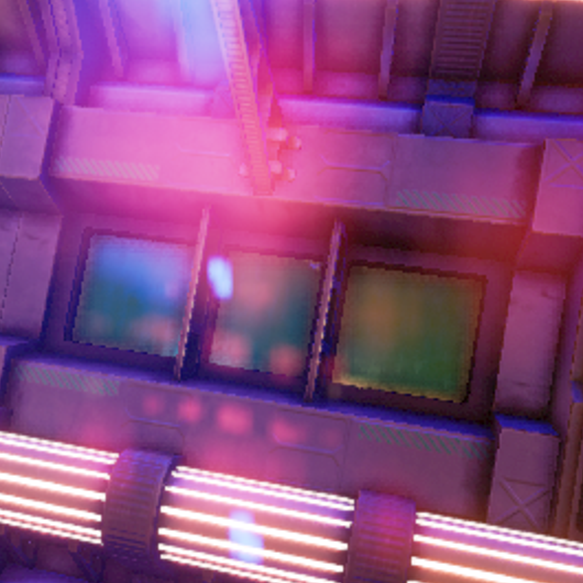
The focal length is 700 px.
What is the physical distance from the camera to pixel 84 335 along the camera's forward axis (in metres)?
6.78

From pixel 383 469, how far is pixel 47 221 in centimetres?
393

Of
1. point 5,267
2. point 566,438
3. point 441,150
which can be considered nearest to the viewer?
point 566,438

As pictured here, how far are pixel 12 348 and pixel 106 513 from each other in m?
1.89

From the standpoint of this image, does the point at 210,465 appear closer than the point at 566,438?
No

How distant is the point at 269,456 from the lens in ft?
18.4

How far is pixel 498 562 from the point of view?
476 centimetres

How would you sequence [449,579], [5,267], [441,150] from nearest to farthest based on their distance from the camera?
[449,579] → [441,150] → [5,267]

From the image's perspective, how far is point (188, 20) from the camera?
6.58m

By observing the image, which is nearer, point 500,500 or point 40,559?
point 500,500

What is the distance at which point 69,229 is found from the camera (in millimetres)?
6848

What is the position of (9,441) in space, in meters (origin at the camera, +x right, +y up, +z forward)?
(-2.29, -1.22, 5.41)

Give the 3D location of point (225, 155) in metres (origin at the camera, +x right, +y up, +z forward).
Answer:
(-0.60, 1.13, 6.25)

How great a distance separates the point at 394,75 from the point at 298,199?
155cm

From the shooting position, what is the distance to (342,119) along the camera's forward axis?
256 inches

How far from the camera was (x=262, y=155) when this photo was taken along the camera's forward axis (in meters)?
5.60

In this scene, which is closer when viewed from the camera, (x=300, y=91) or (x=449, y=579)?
(x=449, y=579)

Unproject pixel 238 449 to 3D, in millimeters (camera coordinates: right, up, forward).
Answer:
(-448, -1327, 5656)

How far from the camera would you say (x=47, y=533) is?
5541mm

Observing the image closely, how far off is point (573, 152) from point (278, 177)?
7.44 feet

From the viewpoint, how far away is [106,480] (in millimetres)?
5177

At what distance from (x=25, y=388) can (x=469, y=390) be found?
153 inches

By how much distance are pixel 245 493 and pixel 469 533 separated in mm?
1621
